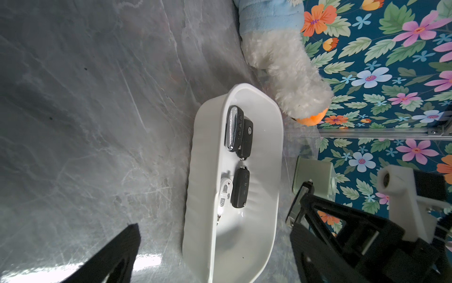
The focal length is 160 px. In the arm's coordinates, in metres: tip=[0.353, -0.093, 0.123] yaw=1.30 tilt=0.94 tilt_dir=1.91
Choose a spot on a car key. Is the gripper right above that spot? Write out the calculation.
Car key: at (239, 196)
Where the gripper would land: (142, 194)
Offset right in the picture ≈ 0.154 m
Offset up in the picture ≈ -0.034 m
Picture right, in the arm's axes = (cos(yaw), sin(yaw)) = (cos(1.30), sin(1.30)) = (0.267, 0.964)
Picture up, in the arm's axes = (-sin(yaw), cos(yaw)) = (-0.964, 0.267)
Move = offset right × picture right + offset up × picture up = 0.154 × (0.267, 0.964) + (-0.034) × (-0.964, 0.267) = (0.074, 0.139) m
Target = tip + move = (0.353, -0.093) + (0.074, 0.139) = (0.427, 0.046) m
Distance to move = √(0.074² + 0.139²) = 0.157 m
Lined up (within 0.02 m)? 0.157 ≥ 0.02, so no
